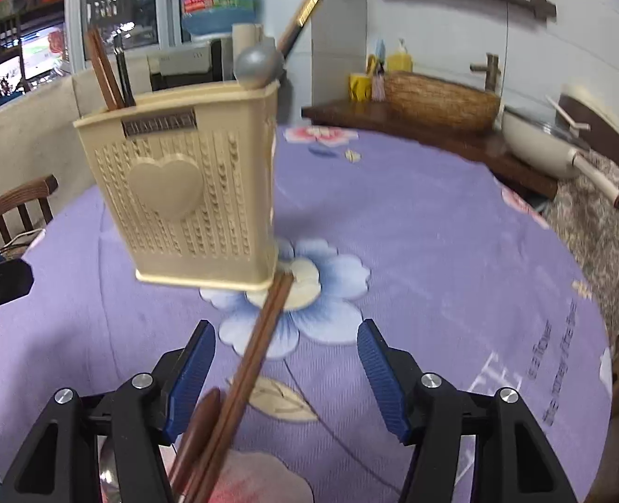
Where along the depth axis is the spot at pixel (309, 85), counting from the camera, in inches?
Approximately 33.6in.
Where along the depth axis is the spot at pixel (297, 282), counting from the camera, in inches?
Approximately 9.7in.
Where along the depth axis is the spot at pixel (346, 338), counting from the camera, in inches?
Approximately 7.9in.
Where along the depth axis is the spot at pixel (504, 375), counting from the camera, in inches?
Approximately 6.4in.
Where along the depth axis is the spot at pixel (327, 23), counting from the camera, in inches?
Approximately 29.9in.
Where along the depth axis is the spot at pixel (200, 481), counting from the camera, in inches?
Approximately 4.4in.
